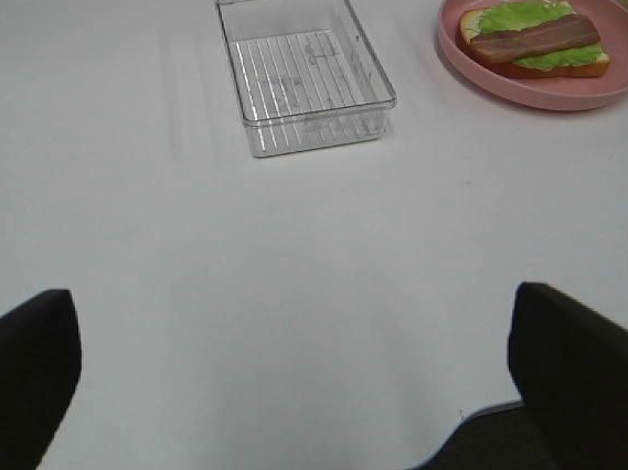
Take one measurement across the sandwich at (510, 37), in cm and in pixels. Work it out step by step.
Real size ≈ 13.5 cm
Edges: (460, 39), (599, 36)
Size in pixels = √((599 - 460)² + (39 - 36)²) = 139 px
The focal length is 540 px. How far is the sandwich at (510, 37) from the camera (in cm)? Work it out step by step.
Distance from the camera = focal length · real size / size in pixels = 540 · 13.5 / 139 = 52.4 cm
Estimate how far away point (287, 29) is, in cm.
59.4
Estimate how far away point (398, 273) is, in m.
0.407
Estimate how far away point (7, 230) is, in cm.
43.0
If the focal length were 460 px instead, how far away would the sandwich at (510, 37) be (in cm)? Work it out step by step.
Distance from the camera = focal length · real size / size in pixels = 460 · 13.5 / 139 = 44.7 cm
